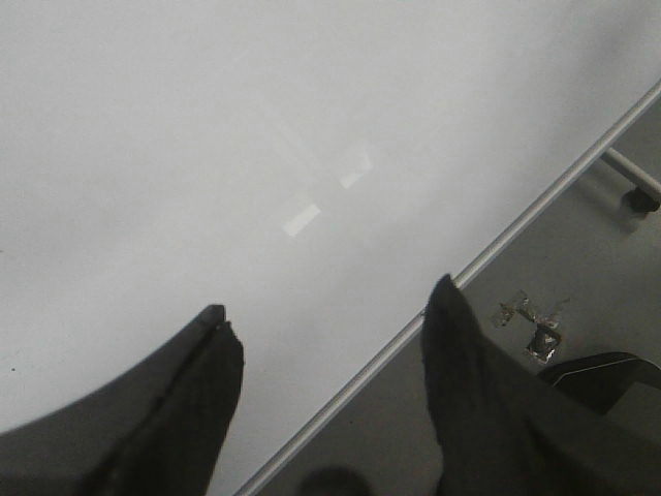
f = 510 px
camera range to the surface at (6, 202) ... 9 inches
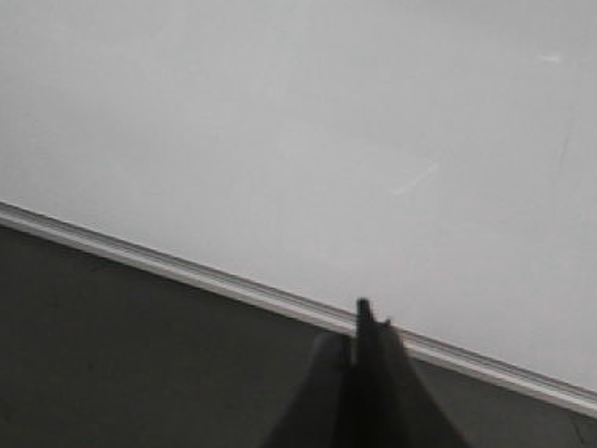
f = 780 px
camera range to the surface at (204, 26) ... 16 inches
